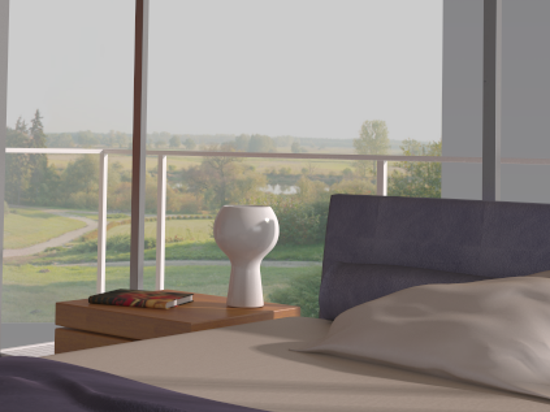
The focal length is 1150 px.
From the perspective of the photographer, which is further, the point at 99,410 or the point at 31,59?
the point at 31,59

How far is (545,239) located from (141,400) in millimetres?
1517

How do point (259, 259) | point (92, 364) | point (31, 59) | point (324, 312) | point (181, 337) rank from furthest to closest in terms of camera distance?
point (31, 59) > point (259, 259) > point (324, 312) > point (181, 337) > point (92, 364)

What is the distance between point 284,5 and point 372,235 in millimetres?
19779

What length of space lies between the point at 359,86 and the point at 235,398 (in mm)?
21259

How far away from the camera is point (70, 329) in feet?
12.9

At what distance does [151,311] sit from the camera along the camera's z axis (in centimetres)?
380

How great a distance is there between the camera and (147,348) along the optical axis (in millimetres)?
3076

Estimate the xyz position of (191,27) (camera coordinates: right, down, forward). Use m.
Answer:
(-1.65, -3.54, 22.68)

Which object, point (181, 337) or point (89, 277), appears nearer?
point (181, 337)

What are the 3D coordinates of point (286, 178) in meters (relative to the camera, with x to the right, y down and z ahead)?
(0.23, -0.56, 23.26)

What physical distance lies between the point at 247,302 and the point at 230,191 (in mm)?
19134

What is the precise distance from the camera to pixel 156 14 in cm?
2252

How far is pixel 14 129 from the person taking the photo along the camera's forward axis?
22.0m

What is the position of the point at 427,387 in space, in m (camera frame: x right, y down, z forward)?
(0.34, 0.41, 2.68)

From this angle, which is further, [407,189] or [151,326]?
[407,189]

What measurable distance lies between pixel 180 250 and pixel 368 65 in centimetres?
535

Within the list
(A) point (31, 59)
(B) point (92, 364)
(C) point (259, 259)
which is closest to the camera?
(B) point (92, 364)

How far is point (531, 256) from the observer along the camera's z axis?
340 centimetres

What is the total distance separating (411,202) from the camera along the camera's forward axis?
3663 millimetres

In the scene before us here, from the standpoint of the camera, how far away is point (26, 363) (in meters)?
2.67

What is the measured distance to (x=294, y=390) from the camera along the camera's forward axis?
2609 millimetres

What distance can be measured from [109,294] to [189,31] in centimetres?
1908
